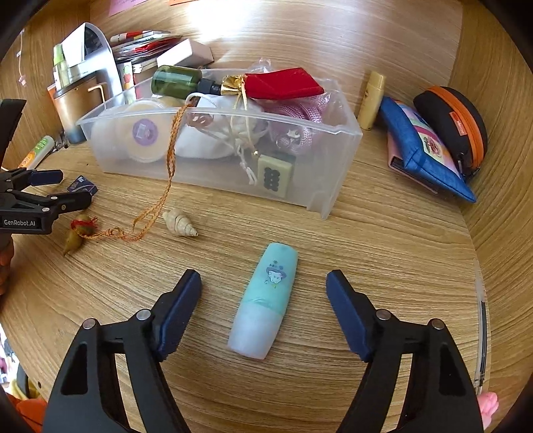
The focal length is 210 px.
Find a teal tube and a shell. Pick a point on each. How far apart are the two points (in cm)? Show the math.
Teal tube: at (265, 301), depth ≈ 10.3 cm
Shell: at (180, 224), depth ≈ 13.3 cm
Gap in the image plane ≈ 7.0 cm
Depth gap = 13.3 - 10.3 = 3.0 cm
Straight-line distance = sqrt(gap in the image plane^2 + depth gap^2) = sqrt(7.0^2 + 3.0^2) = 7.6 cm
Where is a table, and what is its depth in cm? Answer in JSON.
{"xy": [382, 240], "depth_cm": 15.1}
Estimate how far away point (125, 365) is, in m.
0.080
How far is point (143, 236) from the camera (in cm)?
13.9
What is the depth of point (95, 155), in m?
0.164
